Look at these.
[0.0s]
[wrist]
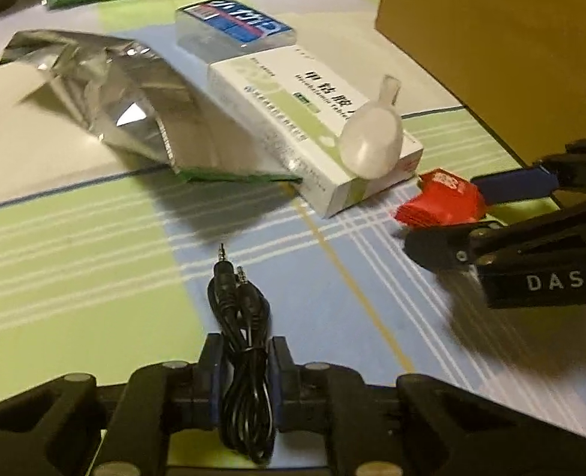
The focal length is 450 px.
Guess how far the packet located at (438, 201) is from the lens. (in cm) 22 centimeters
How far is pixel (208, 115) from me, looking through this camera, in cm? 20 centimeters
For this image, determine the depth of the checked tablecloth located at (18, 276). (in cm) 17 centimeters
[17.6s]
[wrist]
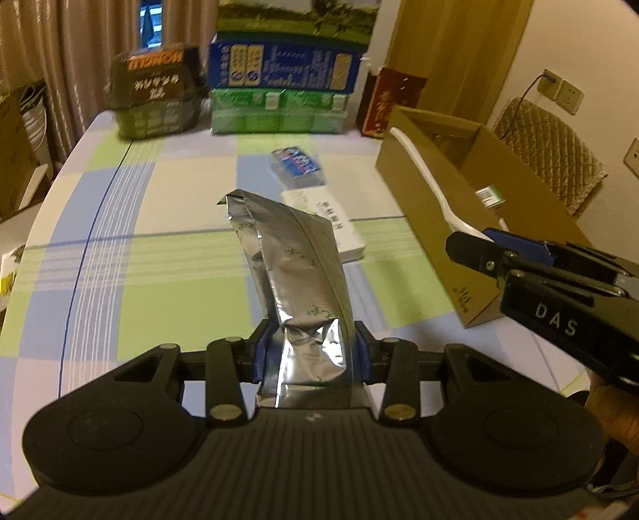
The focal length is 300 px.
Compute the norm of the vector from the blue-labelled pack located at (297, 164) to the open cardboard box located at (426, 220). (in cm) 21 centimeters
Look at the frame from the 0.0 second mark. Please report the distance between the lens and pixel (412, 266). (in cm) 22 centimeters
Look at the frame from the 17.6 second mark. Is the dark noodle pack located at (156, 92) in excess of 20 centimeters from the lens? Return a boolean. true
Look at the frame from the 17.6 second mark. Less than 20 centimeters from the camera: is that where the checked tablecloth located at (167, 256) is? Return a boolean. false
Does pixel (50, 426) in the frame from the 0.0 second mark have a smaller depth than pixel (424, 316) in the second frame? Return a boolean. true
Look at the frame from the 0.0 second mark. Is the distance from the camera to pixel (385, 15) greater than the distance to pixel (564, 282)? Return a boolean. true
